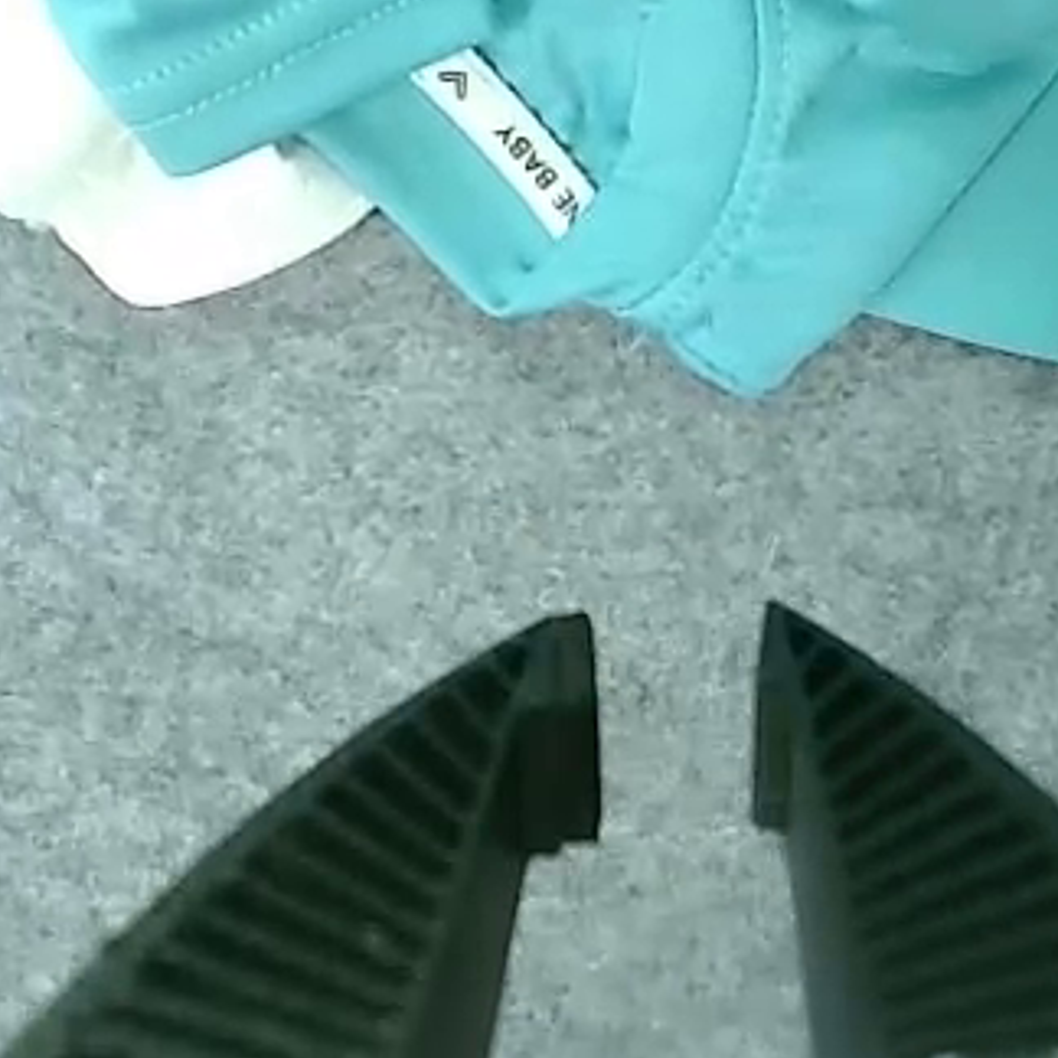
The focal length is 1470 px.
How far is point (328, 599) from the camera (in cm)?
26.1
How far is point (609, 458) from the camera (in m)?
0.25
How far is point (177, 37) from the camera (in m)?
0.21
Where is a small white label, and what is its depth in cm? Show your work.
Position in the image: (465, 86)
Opposite edges: (441, 60), (578, 214)
Size in the image = √((578 − 441)² + (214 − 60)²) = 206 px
Physical size ≈ 3.2 cm
Distance from the camera = focal length × physical size ÷ size in the image = 1470 × 3.2 ÷ 206 = 22.8 cm
